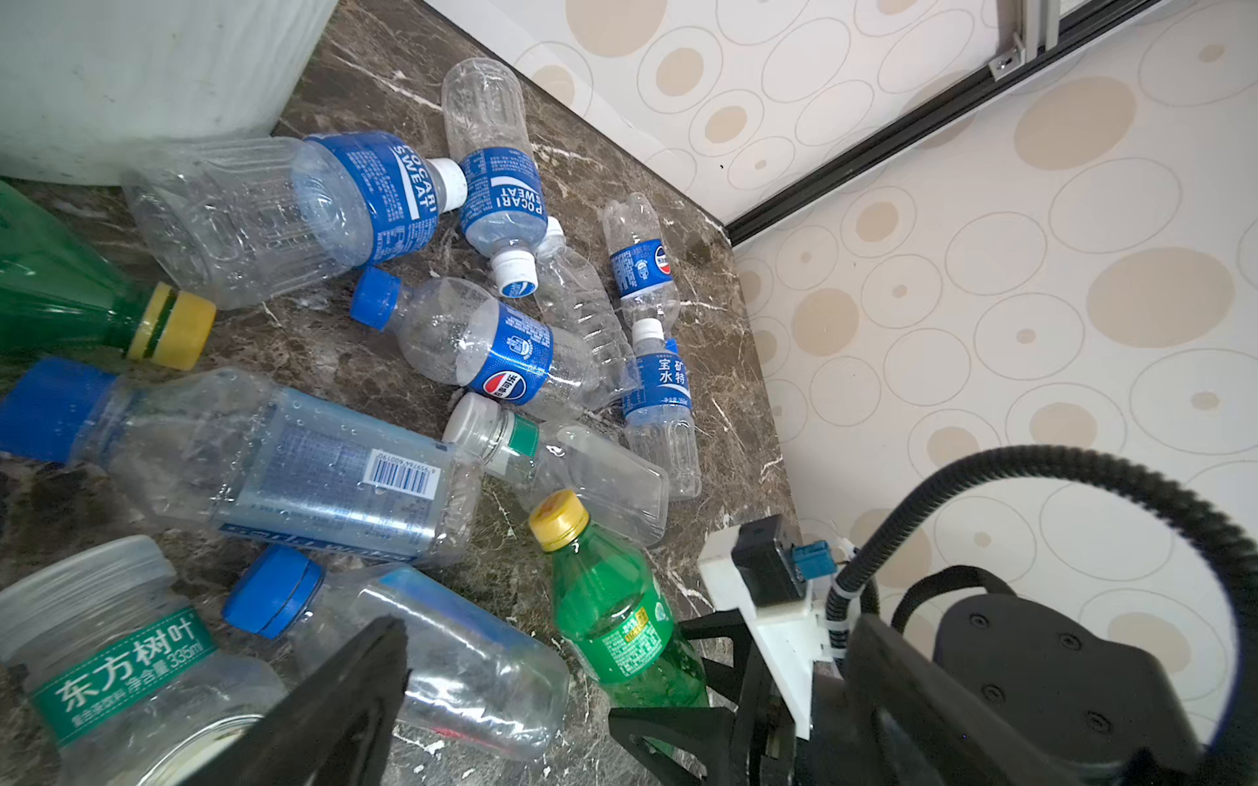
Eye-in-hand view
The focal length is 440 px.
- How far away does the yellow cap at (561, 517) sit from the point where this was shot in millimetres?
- It's about 244 mm away.
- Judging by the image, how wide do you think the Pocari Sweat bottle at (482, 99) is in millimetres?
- 51 mm or so.
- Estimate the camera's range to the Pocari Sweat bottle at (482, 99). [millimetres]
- Depth: 319 mm.
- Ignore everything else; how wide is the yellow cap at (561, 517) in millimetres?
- It's about 30 mm across.
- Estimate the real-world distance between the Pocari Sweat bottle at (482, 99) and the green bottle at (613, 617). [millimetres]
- About 337 mm, straight-line.
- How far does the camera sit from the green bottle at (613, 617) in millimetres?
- I'd say 237 mm.
